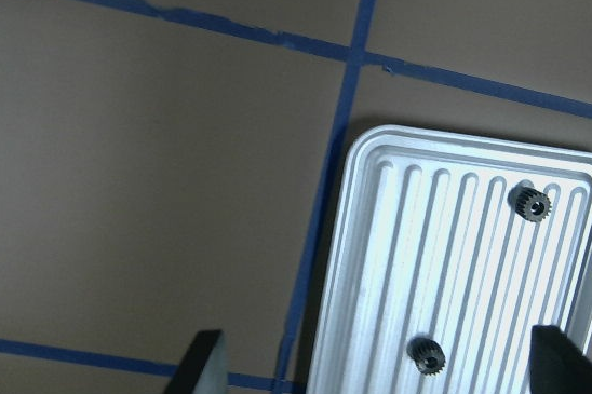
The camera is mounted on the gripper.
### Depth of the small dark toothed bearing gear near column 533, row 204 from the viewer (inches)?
Around 13.6 in.

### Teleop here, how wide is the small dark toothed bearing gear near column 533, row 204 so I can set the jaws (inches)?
Around 0.9 in.

